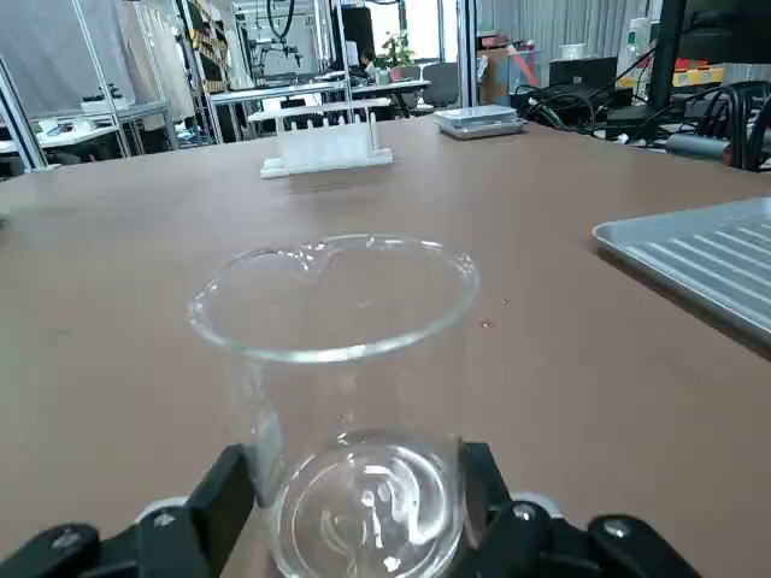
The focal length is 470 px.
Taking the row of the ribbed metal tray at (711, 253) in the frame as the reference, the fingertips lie below it.
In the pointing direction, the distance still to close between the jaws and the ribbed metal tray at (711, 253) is 19 cm.
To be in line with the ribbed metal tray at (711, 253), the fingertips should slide 24 cm right.
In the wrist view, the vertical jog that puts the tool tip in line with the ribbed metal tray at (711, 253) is 6 cm up.
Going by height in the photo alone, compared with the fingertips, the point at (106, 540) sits lower.
